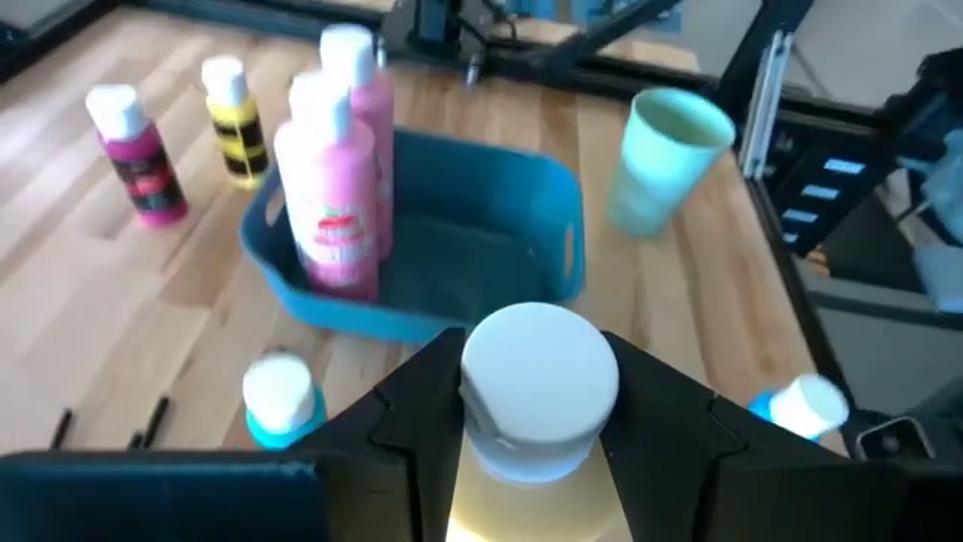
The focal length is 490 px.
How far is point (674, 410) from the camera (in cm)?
6.9
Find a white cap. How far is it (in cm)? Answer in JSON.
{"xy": [115, 107], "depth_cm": 29.8}
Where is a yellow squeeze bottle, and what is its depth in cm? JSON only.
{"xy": [232, 107], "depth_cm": 34.9}
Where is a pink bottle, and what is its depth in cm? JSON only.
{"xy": [322, 140], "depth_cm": 23.3}
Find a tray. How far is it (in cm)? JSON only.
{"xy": [489, 247], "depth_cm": 39.6}
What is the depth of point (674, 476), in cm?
6.8
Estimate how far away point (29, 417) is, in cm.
26.9
